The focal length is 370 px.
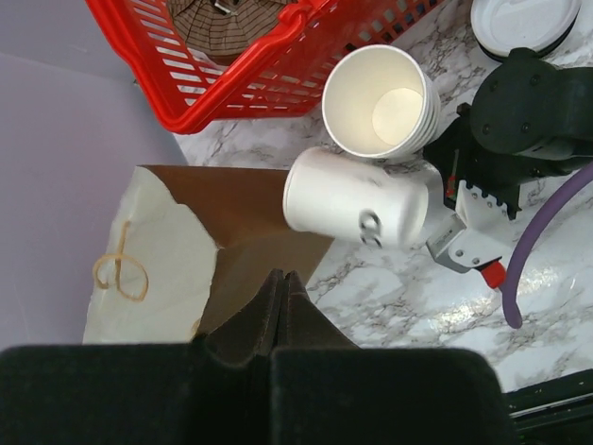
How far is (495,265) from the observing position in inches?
12.36

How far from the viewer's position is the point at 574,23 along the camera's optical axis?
377 millimetres

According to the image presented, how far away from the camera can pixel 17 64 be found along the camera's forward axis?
0.520 m

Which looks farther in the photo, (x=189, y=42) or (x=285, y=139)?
(x=285, y=139)

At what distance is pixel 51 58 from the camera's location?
55.8cm

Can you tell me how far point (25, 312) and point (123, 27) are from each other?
0.295 meters

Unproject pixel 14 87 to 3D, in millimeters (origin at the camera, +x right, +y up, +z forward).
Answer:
(-377, 181, 497)

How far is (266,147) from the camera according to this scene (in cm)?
56.1

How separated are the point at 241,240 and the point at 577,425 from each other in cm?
44.9

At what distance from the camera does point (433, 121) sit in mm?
329

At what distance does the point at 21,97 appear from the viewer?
0.497m

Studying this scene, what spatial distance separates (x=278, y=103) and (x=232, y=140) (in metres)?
0.184

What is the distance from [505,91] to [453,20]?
25.5 centimetres

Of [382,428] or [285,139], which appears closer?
[382,428]

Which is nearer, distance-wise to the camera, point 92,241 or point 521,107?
point 521,107

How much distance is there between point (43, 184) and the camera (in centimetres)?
45.7

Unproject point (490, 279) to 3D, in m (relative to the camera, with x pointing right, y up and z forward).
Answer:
(0.167, -0.049, 0.313)
